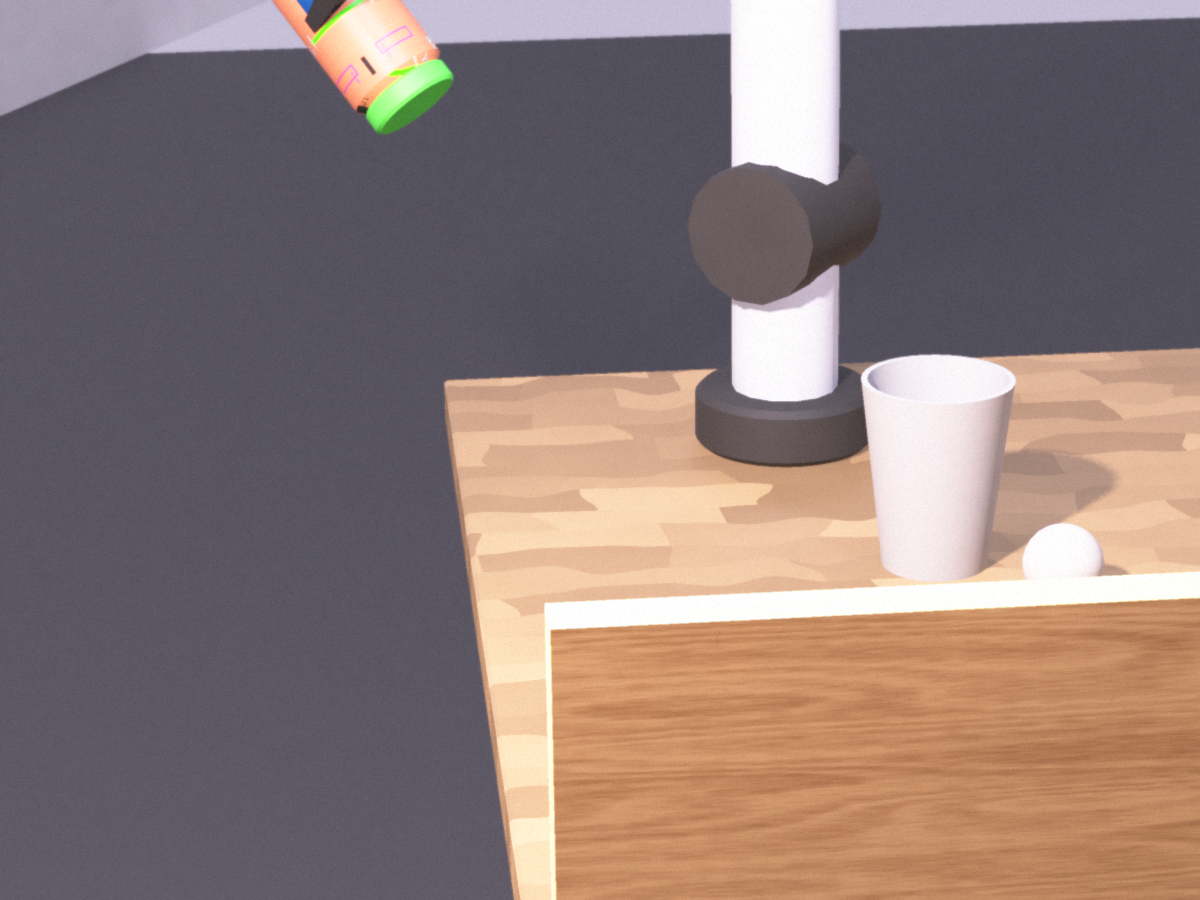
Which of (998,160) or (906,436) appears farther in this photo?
(998,160)

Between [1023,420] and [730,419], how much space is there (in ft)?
0.65

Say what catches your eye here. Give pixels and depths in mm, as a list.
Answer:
- cup (936, 461): 1713 mm
- jar (375, 58): 2003 mm

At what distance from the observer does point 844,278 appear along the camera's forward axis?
4559 millimetres

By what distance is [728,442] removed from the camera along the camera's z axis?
1921mm

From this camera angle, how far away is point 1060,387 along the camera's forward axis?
204.8 cm

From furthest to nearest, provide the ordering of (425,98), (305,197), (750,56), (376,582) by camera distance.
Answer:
(305,197) > (376,582) > (425,98) > (750,56)

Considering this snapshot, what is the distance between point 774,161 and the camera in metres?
1.88

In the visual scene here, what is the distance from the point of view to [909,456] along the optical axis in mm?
1716

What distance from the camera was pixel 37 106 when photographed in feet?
18.35

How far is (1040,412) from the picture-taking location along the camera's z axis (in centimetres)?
200.3

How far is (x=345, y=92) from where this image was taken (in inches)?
79.69

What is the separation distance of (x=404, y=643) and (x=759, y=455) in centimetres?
148.3

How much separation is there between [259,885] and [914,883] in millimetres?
1897

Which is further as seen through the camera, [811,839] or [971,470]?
[971,470]

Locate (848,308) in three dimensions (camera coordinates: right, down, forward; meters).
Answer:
(0.339, -0.193, 4.426)

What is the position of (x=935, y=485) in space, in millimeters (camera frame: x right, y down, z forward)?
(178, 19, 1719)

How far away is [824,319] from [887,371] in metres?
0.16
